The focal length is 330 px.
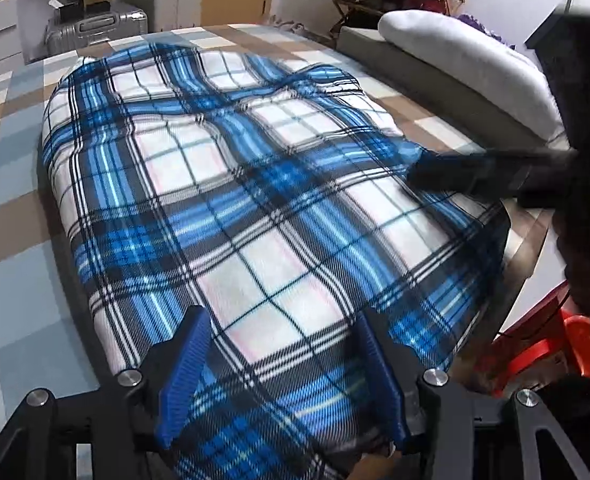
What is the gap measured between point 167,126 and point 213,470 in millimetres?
179

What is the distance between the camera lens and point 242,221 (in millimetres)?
142

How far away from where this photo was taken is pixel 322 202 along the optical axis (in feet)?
0.493

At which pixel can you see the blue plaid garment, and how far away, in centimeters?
[229,201], 15.1 centimeters

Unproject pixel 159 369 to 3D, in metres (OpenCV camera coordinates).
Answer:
(-0.035, 0.034, 0.076)

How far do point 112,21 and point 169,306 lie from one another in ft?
4.525

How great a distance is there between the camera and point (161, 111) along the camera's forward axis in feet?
0.629

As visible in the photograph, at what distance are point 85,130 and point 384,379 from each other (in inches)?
8.05

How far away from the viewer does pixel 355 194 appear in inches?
6.11

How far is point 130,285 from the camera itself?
0.115 meters

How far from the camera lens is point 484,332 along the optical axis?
6.88 inches

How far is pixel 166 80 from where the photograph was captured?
0.224m

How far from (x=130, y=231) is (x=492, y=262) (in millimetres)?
182

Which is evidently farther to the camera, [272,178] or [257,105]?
[257,105]

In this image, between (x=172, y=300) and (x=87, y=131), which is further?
(x=87, y=131)

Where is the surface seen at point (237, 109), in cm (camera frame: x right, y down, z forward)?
(-3.8, -8.8, 20.8)

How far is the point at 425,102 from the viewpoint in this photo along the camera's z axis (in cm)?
41.0

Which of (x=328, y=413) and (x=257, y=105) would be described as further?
(x=257, y=105)
